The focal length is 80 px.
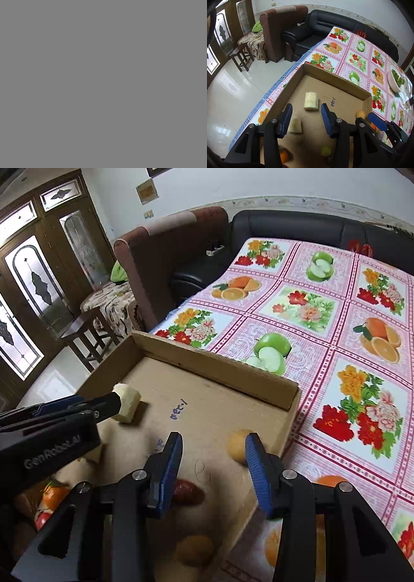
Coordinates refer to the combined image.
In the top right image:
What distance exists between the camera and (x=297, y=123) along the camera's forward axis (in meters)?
0.128

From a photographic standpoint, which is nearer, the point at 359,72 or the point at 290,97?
the point at 290,97

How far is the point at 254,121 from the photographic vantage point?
0.145 metres

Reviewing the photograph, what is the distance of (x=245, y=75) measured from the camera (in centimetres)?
119.6

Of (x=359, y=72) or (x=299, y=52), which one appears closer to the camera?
(x=359, y=72)

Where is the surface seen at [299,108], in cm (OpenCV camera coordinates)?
(-1.5, 5.2, 16.8)

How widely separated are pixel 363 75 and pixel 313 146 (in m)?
0.277

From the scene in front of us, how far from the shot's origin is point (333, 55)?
275 millimetres

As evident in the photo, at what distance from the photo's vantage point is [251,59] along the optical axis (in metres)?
1.403

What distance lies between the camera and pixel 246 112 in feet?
2.756

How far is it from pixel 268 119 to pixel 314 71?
0.150 meters

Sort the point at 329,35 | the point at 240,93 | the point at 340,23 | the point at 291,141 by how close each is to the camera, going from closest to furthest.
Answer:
the point at 291,141 → the point at 329,35 → the point at 340,23 → the point at 240,93

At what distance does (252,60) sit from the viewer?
138.9 cm

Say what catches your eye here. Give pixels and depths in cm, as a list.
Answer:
- shallow cardboard tray (336, 76): 17.7 cm

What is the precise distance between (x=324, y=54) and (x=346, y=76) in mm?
111

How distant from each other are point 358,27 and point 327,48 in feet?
3.791

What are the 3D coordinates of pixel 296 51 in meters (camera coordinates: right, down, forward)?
(-0.154, -0.487, 1.101)

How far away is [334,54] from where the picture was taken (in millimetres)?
277
